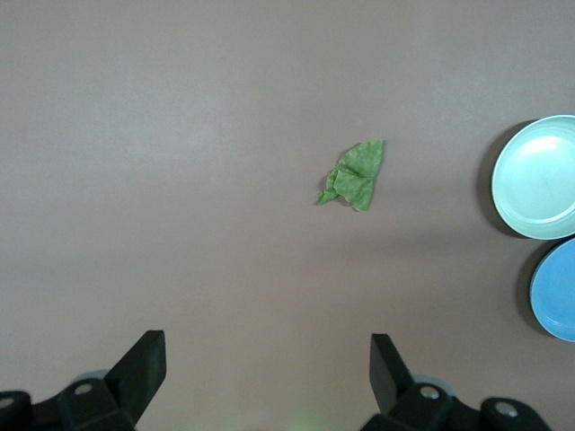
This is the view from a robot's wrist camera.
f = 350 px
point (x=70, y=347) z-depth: 63.5 cm
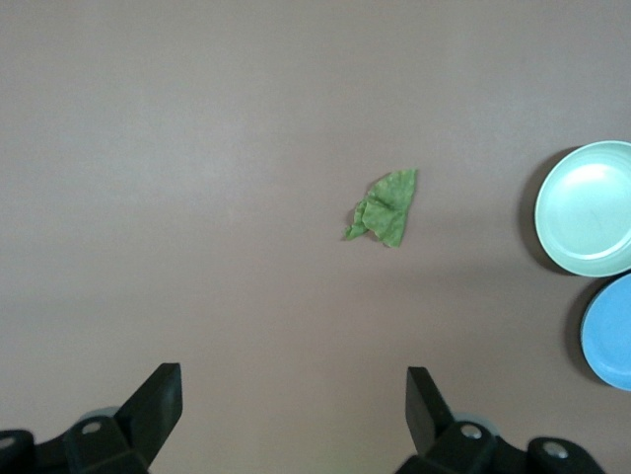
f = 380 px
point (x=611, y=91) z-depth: 55.2 cm
